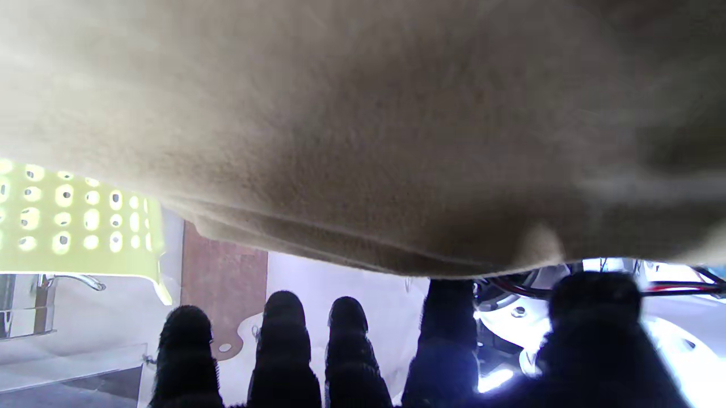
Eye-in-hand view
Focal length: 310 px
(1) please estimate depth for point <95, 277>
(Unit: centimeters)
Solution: 43.4 centimeters
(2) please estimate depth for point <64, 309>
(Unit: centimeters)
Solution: 40.8 centimeters
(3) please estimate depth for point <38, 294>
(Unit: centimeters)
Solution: 39.6 centimeters
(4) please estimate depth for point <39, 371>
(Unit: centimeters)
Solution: 38.2 centimeters
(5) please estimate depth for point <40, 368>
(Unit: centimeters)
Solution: 38.3 centimeters
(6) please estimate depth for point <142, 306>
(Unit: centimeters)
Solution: 47.0 centimeters
